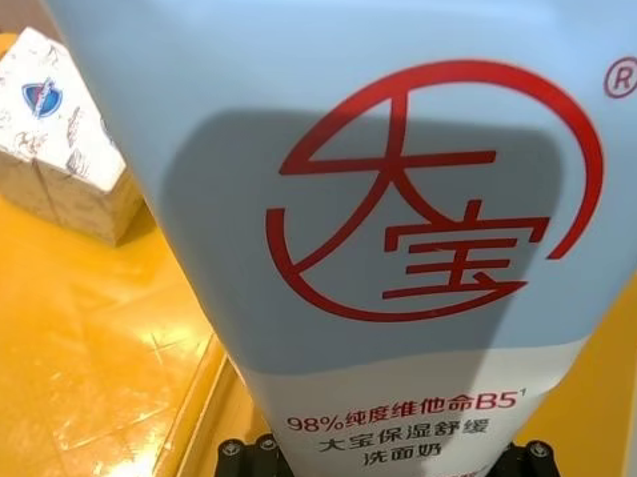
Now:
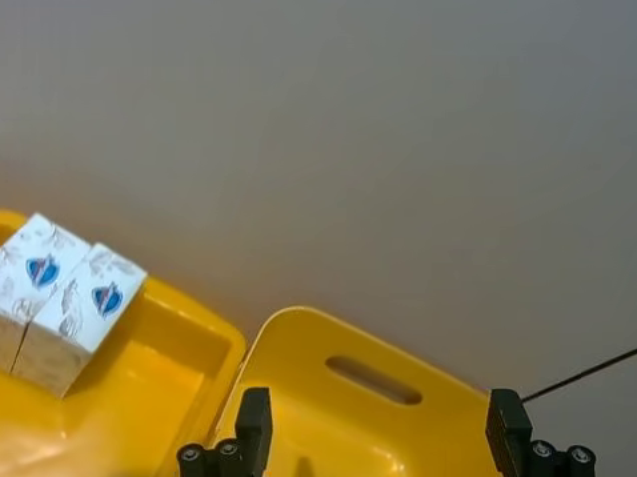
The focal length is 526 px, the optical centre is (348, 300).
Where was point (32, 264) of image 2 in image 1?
[29, 90]
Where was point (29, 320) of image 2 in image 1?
[34, 157]
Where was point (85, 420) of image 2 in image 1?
[143, 270]
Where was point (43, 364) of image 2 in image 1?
[77, 210]
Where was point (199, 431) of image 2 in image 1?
hidden
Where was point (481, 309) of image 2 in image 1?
hidden
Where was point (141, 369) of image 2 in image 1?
hidden
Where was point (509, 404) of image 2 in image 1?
on the gripper
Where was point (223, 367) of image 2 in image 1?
hidden
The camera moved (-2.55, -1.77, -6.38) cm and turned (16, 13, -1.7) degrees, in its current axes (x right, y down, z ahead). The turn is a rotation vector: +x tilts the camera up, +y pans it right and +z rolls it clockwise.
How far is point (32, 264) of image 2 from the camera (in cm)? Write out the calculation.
Match in image 1: (29, 90)
Lens distortion: small
Without the rotation = (29, 90) rotated by (-16, -13, 1.7) degrees = (-123, 213)
Parallax in x = -123 - 32 = -155 px
Pixels from centre = -123 - 348 = -471 px
Depth = (focal length × move right - pixels from centre × move ahead) / parallax = (526 × (-2.55) - (-471) × (-6.38)) / (-155) = (-1341.3 - 3004.98) / (-155) = -4346.28 / (-155) = 28.0 cm
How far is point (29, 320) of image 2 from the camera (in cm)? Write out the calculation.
Match in image 1: (34, 157)
Lens distortion: small
Without the rotation = (34, 157) rotated by (-16, -13, 1.7) degrees = (-135, 284)
Parallax in x = -135 - 29 = -164 px
Pixels from centre = -135 - 348 = -483 px
Depth = (focal length × move right - pixels from centre × move ahead) / parallax = (526 × (-2.55) - (-483) × (-6.38)) / (-164) = (-1341.3 - 3081.54) / (-164) = -4422.84 / (-164) = 27.0 cm
